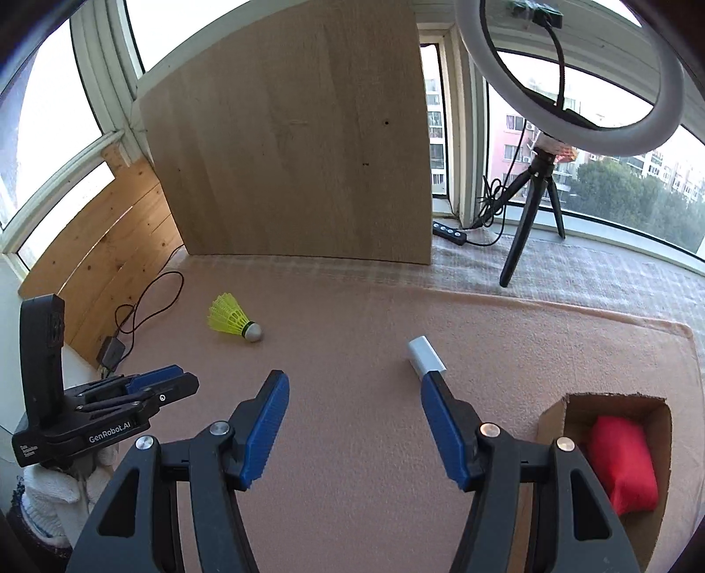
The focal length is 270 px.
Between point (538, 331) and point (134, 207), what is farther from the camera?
point (134, 207)

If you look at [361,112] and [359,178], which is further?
[359,178]

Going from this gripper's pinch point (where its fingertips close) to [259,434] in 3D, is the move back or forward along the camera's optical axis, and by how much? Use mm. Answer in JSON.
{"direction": "back", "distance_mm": 53}

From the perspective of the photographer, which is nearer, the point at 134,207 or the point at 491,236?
the point at 491,236

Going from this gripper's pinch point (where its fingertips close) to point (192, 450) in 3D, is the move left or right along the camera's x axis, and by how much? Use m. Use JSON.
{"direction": "left", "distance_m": 0.048}

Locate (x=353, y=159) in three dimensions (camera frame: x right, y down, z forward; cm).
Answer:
(-0.1, -19.1, 31.7)

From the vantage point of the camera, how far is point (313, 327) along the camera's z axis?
0.36 metres

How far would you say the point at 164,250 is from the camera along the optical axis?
1.855ft

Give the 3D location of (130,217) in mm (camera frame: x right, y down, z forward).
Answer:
(-528, -210, 456)

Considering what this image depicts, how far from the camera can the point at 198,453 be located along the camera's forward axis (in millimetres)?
60

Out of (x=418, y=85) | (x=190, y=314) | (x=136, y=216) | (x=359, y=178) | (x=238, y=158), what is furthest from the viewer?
(x=136, y=216)

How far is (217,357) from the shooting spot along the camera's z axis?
35.7 centimetres

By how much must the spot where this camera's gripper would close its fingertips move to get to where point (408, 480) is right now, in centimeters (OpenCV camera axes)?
(5.1, 13.1, 9.0)

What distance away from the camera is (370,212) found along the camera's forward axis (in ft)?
1.19

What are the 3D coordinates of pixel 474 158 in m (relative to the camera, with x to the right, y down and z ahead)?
(0.179, -0.219, 0.332)

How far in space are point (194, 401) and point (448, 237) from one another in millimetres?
459

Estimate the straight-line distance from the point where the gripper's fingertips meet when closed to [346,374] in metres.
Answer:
0.18

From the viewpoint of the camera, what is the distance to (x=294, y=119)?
0.30m

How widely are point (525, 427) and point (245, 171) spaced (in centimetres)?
51.5

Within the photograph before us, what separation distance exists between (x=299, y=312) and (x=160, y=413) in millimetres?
274

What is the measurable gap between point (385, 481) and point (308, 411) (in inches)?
4.54

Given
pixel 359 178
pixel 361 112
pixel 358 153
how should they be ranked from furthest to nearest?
1. pixel 359 178
2. pixel 358 153
3. pixel 361 112

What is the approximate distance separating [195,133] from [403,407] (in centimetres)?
52.7

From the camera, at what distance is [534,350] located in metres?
0.27

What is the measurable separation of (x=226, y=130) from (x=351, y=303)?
0.34 metres

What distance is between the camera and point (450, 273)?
37.3 centimetres

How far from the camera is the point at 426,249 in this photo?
374 millimetres
